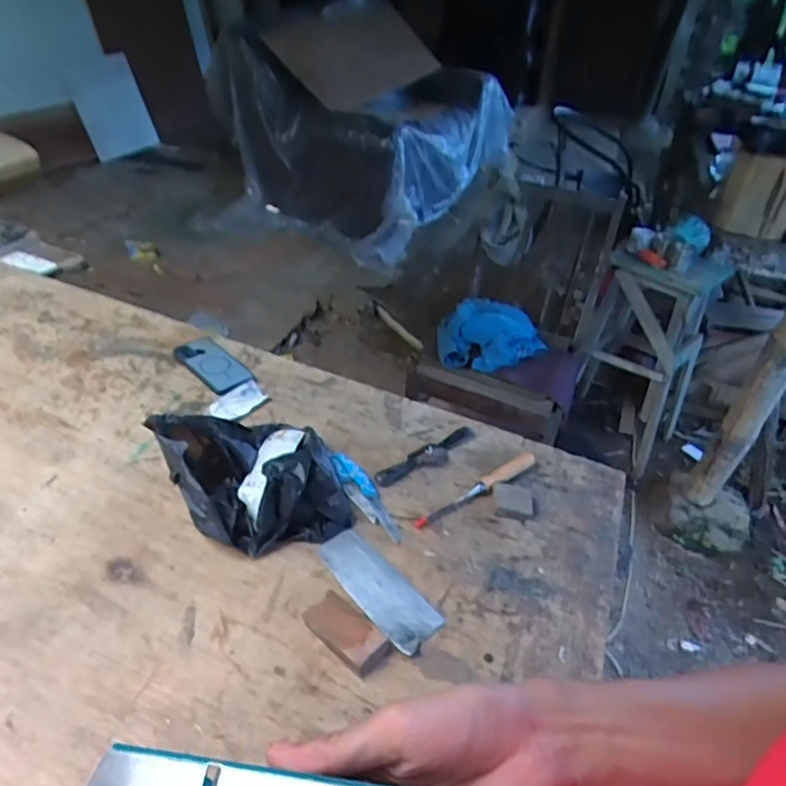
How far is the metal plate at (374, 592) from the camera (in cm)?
75.6
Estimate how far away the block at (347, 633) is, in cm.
69.7
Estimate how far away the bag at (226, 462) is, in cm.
83.1
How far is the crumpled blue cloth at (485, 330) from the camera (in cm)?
172.8
